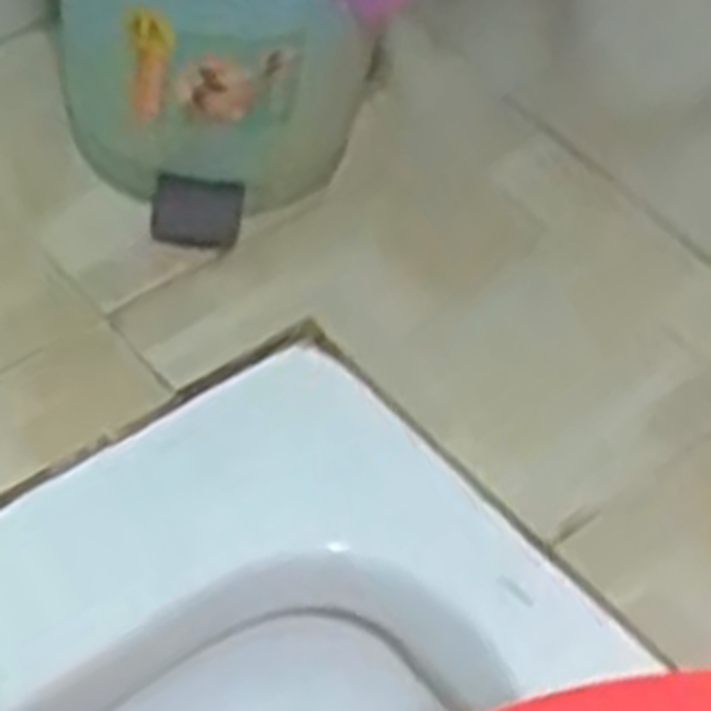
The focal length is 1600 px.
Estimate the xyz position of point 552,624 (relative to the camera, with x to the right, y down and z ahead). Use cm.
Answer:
(11.3, 15.6, 93.1)

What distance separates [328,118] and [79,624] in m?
0.38

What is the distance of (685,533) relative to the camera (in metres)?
0.98

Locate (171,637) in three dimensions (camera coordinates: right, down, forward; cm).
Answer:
(-10.6, 16.3, 91.8)

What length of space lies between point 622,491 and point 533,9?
423mm

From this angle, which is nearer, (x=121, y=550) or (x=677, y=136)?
(x=121, y=550)

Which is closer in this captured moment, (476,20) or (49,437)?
(49,437)

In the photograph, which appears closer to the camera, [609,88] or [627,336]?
[627,336]

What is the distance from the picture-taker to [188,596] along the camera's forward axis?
0.91 m

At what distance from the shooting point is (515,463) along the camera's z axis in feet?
3.25

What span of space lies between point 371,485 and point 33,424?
21.0 centimetres

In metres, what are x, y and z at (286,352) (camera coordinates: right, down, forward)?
(-0.045, -0.002, 1.037)

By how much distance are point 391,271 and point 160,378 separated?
17.7cm

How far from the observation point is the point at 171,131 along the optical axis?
3.425ft

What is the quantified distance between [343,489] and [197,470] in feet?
0.29

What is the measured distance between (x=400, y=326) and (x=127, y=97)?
23.0 centimetres

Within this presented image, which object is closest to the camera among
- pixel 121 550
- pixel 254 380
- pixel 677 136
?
pixel 121 550

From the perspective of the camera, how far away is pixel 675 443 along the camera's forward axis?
1.01 m

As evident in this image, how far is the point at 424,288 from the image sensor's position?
1076 mm

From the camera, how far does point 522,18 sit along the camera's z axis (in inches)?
48.60

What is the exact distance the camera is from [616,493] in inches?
38.74

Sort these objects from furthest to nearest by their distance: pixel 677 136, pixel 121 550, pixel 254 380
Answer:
pixel 677 136, pixel 254 380, pixel 121 550

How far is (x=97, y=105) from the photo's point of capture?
1.04m
